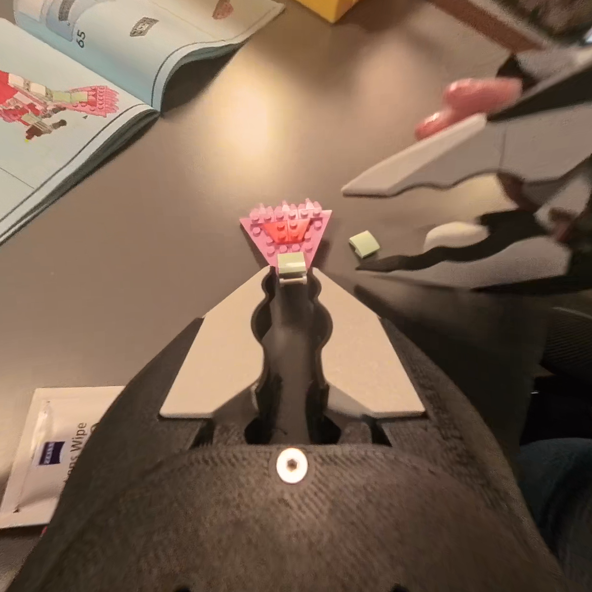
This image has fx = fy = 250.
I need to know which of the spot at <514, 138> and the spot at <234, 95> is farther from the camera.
the spot at <234, 95>

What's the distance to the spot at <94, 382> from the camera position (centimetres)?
around 12.9 cm

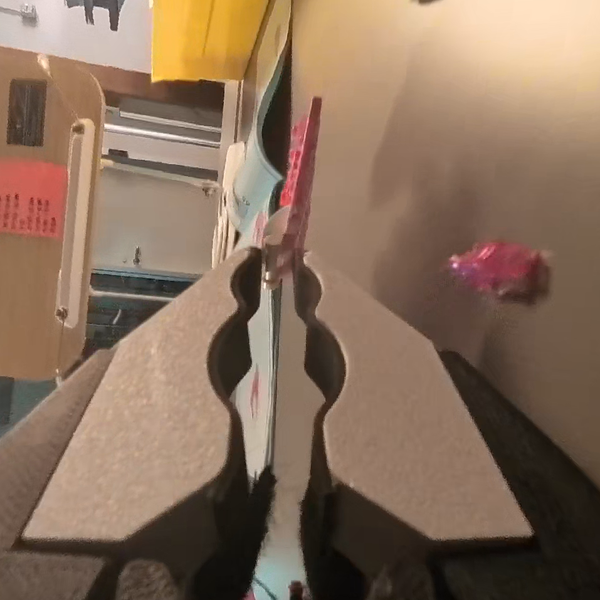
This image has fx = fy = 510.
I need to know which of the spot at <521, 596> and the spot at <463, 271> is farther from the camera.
the spot at <463, 271>

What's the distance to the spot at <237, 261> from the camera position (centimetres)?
around 12.2 cm

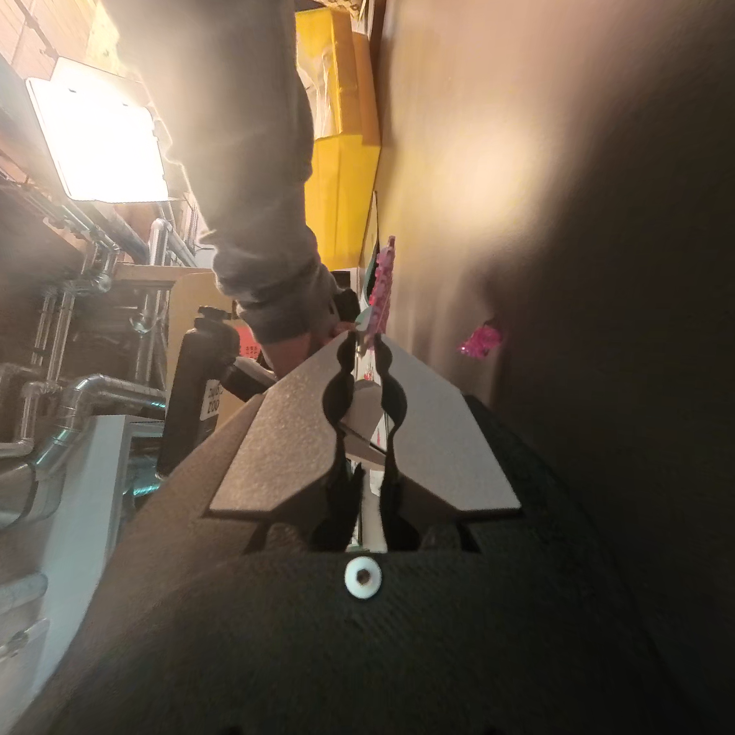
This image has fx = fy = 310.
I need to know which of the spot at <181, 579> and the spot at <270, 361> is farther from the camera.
the spot at <270, 361>

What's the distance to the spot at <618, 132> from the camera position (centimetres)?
around 7.1 cm

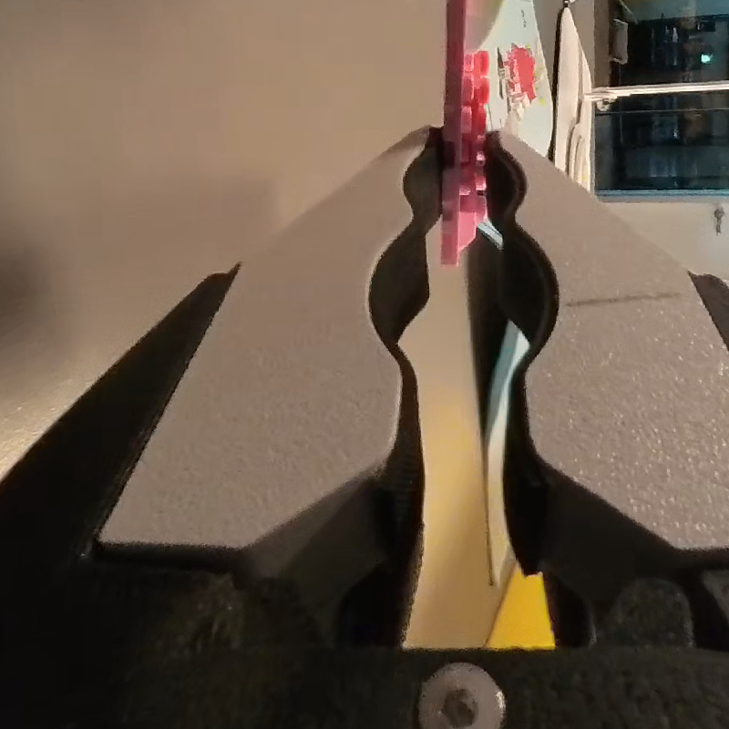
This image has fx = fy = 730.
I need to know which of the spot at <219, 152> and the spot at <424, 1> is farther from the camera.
the spot at <424, 1>

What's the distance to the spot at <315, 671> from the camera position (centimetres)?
around 5.9 cm

